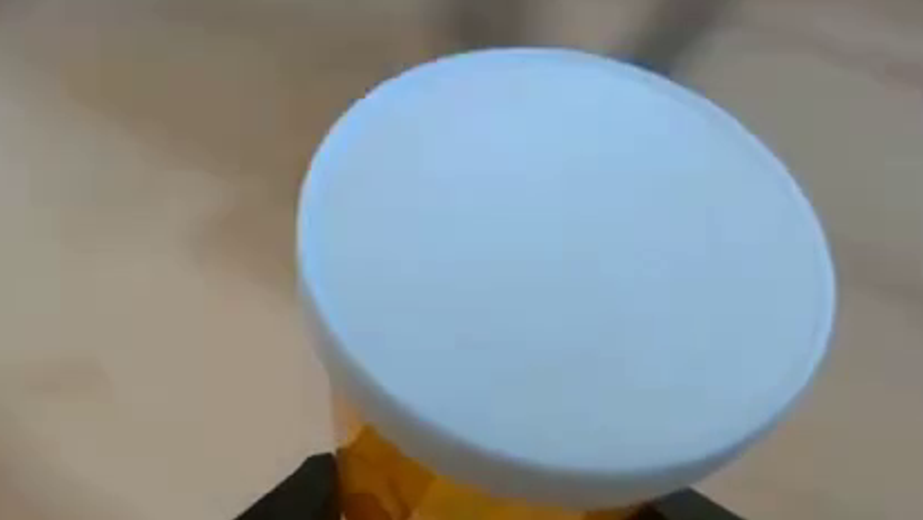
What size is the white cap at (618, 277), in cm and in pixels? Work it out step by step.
Physical size ~ 4.5 cm
Edge pixels: (301, 277), (832, 277)
Size in the image = 832 - 301 = 531 px
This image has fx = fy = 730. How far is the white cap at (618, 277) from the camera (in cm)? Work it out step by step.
Distance = focal length * physical size / size in the image = 730 * 4.5 / 531 = 6.2 cm
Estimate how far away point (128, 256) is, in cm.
21.1
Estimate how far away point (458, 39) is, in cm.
22.3
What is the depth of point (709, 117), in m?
0.07
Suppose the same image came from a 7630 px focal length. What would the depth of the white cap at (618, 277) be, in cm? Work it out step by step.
Distance = focal length * physical size / size in the image = 7630 * 4.5 / 531 = 64.7 cm
